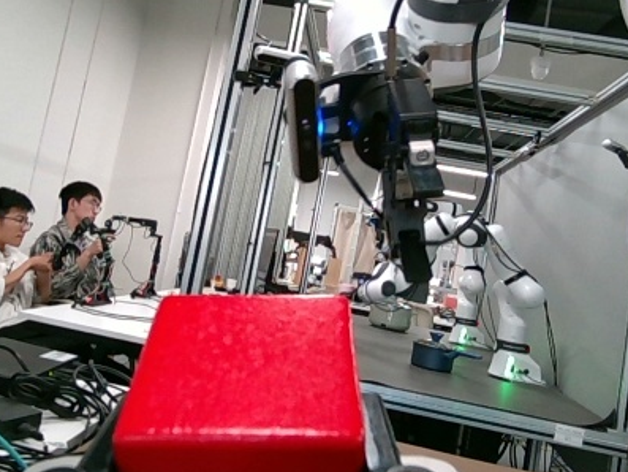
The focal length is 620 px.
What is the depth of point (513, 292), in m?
2.566
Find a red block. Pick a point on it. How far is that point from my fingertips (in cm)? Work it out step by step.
Where the fingertips would meet: pixel (249, 425), depth ≈ 16.4 cm
Red block: pixel (239, 433), depth ≈ 11.5 cm
Ahead = object depth - fingertip depth = 11.5 - 16.4 = -4.9 cm
Right of the fingertips ≈ 0.1 cm
Down from the fingertips ≈ -1.7 cm
Total distance = √(ahead² + right² + down²) = √((-4.9)² + 0.1² + (-1.7)²) = 5.2 cm
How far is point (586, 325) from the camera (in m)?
2.252
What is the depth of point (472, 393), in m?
2.020
